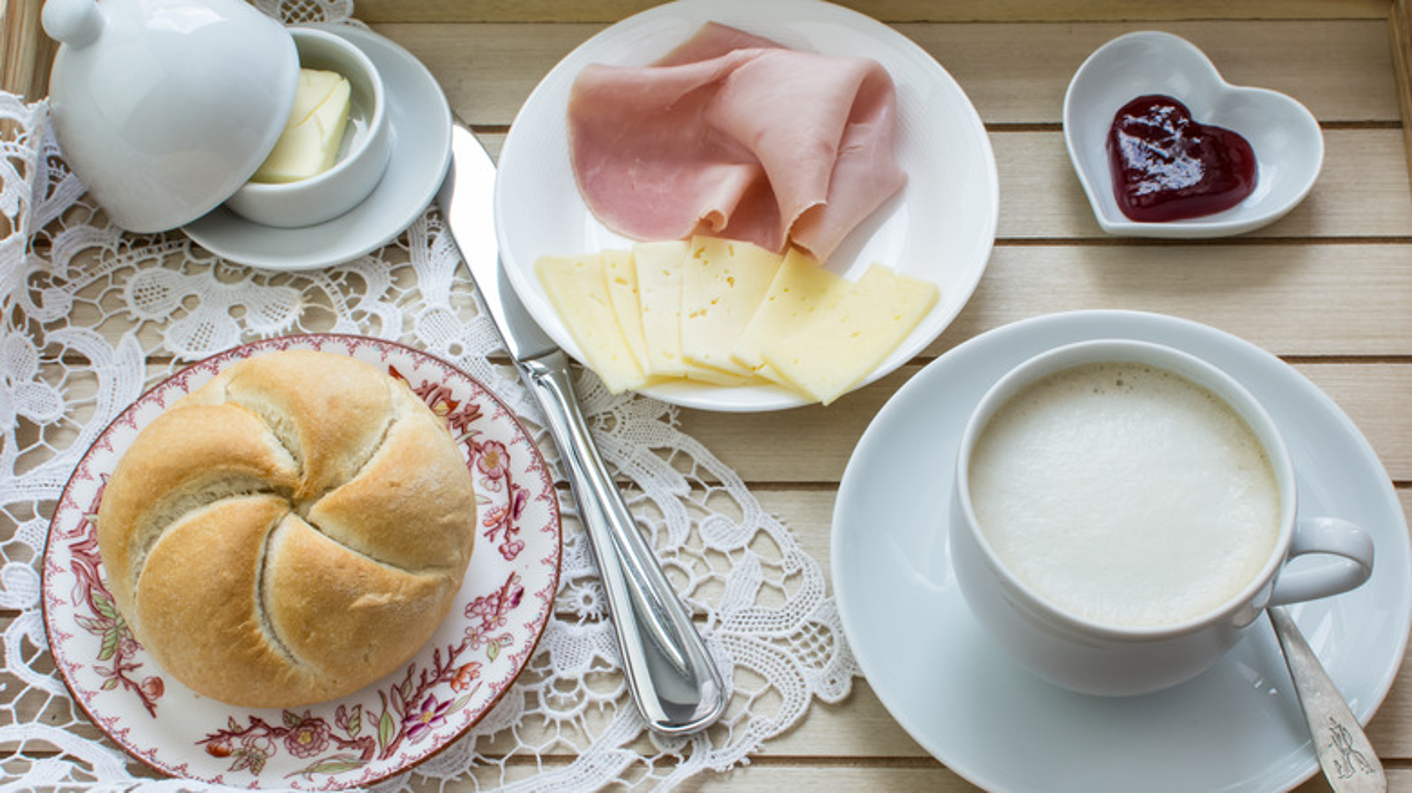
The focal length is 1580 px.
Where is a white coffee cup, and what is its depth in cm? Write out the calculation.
Location: (1117, 634)
Edges: (951, 511), (1371, 562)
Apparent size = sqrt((1371 - 951)^2 + (562 - 511)^2) = 423 px
Physical size: about 10.9 cm
Depth = focal length * physical size / apparent size = 1580 * 10.9 / 423 = 40.7 cm
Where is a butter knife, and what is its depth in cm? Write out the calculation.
Location: (601, 506)
Edges: (455, 125), (694, 728)
Apparent size = sqrt((694 - 455)^2 + (728 - 125)^2) = 649 px
Physical size: about 20.7 cm
Depth = focal length * physical size / apparent size = 1580 * 20.7 / 649 = 50.4 cm
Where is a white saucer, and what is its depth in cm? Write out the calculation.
Location: (384, 201)
Edges: (257, 267), (444, 95)
Apparent size = sqrt((444 - 257)^2 + (267 - 95)^2) = 254 px
Physical size: about 9.1 cm
Depth = focal length * physical size / apparent size = 1580 * 9.1 / 254 = 56.6 cm
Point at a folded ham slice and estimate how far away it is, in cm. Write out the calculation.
Location: (735, 143)
Edges: (569, 140), (891, 147)
Apparent size = sqrt((891 - 569)^2 + (147 - 140)^2) = 322 px
Physical size: about 11.4 cm
Depth = focal length * physical size / apparent size = 1580 * 11.4 / 322 = 55.9 cm
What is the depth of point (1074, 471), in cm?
42.2
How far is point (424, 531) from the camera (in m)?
0.465
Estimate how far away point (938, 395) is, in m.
0.487
